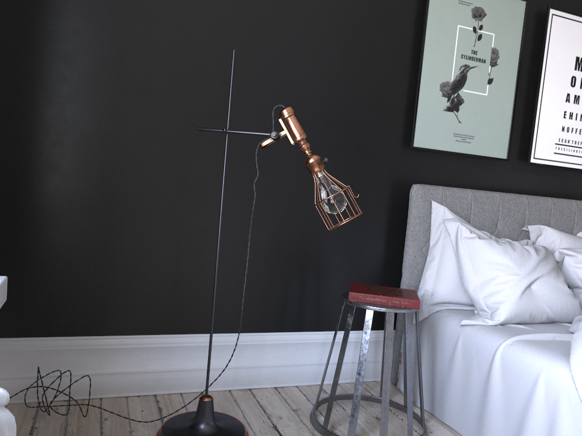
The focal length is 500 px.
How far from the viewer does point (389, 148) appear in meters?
3.18

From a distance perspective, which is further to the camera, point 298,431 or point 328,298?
point 328,298

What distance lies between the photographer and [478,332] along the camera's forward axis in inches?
101

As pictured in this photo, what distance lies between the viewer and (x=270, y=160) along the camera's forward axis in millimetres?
2912

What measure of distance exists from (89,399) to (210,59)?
185 cm

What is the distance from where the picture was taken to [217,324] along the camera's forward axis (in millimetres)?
2909

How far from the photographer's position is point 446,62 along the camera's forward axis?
10.5 ft

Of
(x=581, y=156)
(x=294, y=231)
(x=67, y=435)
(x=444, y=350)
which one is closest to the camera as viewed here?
(x=67, y=435)

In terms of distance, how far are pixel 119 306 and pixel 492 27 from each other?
2.90 meters

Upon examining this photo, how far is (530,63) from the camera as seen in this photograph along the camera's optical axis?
11.5 ft

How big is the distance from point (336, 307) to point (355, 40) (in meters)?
1.64

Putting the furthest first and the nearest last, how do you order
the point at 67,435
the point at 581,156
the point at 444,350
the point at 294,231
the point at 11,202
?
the point at 581,156, the point at 294,231, the point at 444,350, the point at 11,202, the point at 67,435

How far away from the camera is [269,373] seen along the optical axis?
301 cm

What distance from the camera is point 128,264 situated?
2697 mm

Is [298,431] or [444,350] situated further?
[444,350]

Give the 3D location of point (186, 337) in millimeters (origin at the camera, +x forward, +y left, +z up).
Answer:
(2847, 592, -619)

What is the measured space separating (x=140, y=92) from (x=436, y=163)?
1.89 m

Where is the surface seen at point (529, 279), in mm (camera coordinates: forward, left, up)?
(2712, -1286, -275)

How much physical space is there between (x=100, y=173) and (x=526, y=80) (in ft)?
9.40

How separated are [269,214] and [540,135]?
206 cm

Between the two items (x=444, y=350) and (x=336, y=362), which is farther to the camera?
(x=336, y=362)

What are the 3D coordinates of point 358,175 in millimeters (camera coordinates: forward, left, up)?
(3125, -421, 325)

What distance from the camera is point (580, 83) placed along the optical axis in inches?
142
